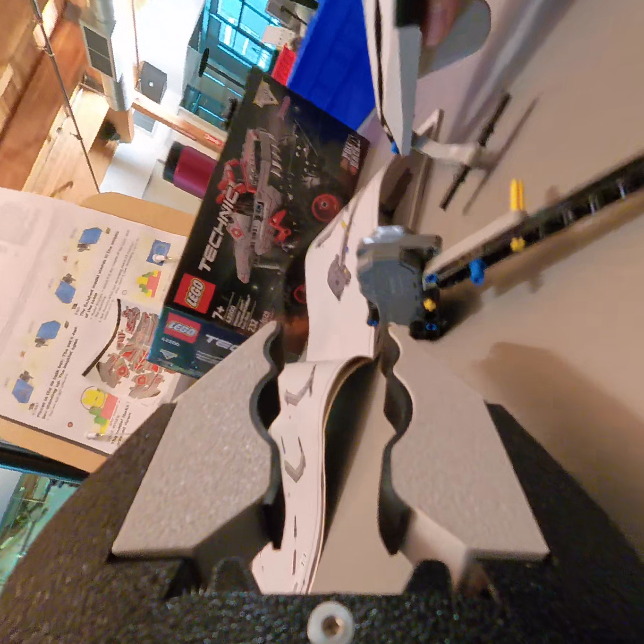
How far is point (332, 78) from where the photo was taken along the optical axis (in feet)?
1.560

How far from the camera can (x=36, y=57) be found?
4.995m

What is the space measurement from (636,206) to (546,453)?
9.9 centimetres

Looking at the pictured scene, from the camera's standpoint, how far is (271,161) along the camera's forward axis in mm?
412

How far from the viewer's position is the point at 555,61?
0.654ft

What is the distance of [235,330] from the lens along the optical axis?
1.232 feet

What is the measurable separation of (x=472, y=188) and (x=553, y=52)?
6.8 centimetres

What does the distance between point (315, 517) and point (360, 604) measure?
0.195m

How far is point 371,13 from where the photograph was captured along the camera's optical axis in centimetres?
24.8

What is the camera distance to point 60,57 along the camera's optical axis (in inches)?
200.63

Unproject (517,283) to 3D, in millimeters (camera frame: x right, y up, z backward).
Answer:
(82, 15, -160)

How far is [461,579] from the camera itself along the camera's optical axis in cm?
5.9

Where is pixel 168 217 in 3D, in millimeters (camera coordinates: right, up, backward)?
(-199, 129, -520)

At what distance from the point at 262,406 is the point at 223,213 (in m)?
0.324

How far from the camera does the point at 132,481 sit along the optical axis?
7.2 centimetres

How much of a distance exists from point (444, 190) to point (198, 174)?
43.8 centimetres

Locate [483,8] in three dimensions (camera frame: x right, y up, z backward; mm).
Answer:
(87, 166, -224)
